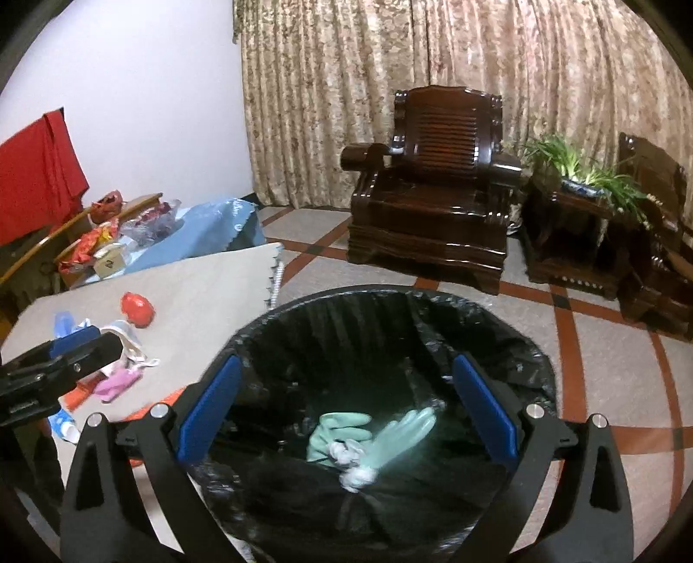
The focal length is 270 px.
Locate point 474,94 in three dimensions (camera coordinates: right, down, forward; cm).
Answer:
(77.0, -115.4, 117.3)

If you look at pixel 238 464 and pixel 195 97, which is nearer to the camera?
pixel 238 464

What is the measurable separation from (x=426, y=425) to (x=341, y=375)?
0.446 feet

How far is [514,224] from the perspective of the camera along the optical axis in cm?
152.0

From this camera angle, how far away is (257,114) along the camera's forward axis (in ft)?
6.76

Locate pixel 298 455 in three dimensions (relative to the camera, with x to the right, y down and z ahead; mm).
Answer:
(-67, 230, 299)

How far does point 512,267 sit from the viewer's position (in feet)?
4.20

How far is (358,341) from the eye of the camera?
1.169 ft

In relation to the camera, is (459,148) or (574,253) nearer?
(574,253)

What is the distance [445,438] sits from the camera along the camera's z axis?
267 millimetres

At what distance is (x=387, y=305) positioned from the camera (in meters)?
0.35

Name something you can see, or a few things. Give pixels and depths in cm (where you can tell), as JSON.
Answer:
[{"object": "green plant", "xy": [580, 169]}, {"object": "low table", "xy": [207, 295], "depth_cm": 43.3}, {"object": "dark wooden armchair", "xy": [433, 208], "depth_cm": 109.5}, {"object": "trash bin", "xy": [511, 347], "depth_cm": 22.9}]

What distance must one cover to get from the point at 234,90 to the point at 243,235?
77.67 inches

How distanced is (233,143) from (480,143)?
7.000 ft

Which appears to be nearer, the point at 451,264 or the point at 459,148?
the point at 451,264

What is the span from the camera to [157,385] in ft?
0.87

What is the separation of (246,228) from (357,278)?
0.59 meters

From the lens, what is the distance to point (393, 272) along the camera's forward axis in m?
1.34
